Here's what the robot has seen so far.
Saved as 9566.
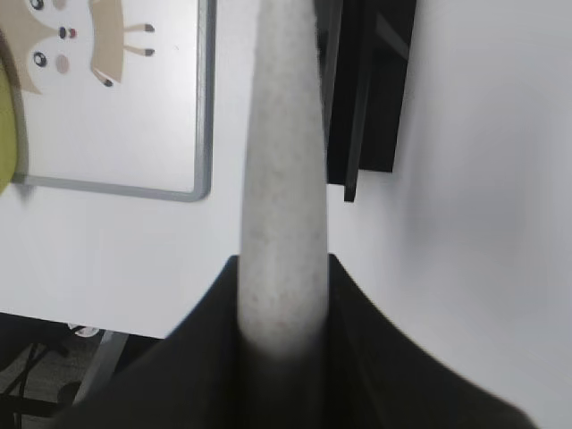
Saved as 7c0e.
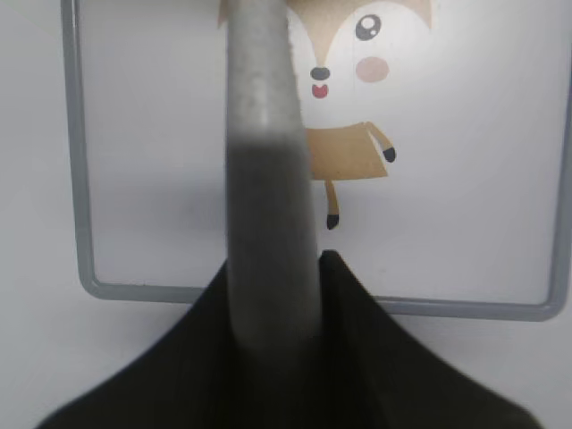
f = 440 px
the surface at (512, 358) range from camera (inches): 8.0
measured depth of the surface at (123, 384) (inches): 2.6
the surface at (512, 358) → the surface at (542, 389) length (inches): 0.8
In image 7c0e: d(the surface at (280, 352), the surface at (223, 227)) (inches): 4.9
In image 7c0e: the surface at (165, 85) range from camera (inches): 7.7
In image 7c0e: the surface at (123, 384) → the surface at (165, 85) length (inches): 6.1
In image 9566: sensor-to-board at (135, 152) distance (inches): 13.1
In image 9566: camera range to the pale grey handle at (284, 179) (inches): 3.4
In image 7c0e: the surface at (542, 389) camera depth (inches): 8.1
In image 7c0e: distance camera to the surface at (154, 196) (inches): 8.1
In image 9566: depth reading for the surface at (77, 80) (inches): 12.7
